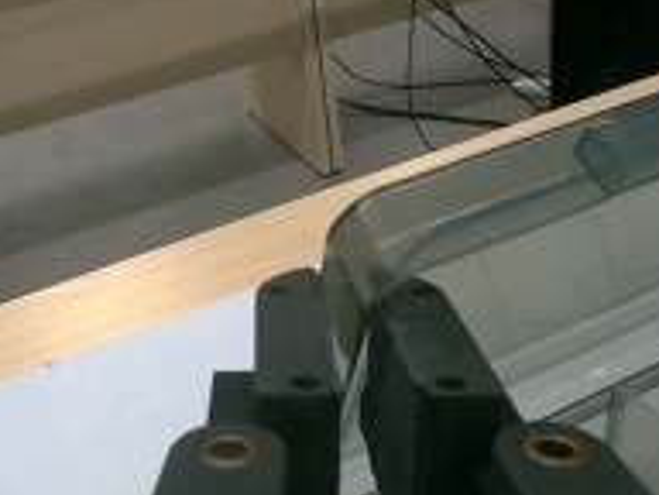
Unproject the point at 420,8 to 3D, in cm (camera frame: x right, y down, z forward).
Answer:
(21.1, -56.3, 180.7)

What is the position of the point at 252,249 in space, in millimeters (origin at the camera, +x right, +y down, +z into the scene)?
(-45, 1, 424)

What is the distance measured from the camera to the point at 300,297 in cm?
10.7

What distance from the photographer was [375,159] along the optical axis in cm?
193.0

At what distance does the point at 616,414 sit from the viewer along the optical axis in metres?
0.216

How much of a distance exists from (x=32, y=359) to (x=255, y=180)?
5.272ft

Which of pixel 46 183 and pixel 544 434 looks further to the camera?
pixel 46 183

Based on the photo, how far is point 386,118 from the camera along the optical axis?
7.000ft

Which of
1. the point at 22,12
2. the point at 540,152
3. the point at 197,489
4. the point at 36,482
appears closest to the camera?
the point at 197,489

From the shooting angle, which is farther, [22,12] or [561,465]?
[22,12]

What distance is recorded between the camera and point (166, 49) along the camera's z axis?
62.30 inches

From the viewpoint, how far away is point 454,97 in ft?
7.129

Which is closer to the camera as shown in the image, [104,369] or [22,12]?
[104,369]

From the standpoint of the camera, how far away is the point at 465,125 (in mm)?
2034

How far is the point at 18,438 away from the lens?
0.284 m

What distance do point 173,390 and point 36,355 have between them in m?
0.105

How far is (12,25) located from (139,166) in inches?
28.48

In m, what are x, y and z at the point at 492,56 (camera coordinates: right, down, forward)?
(0.481, -0.565, 2.281)

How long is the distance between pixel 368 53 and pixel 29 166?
1.119 m

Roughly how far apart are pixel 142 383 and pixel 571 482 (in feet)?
0.855

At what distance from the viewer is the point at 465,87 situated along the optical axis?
7.238ft

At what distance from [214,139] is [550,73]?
3.547 feet

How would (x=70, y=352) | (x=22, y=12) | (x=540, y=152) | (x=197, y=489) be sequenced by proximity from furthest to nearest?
(x=22, y=12) → (x=70, y=352) → (x=540, y=152) → (x=197, y=489)
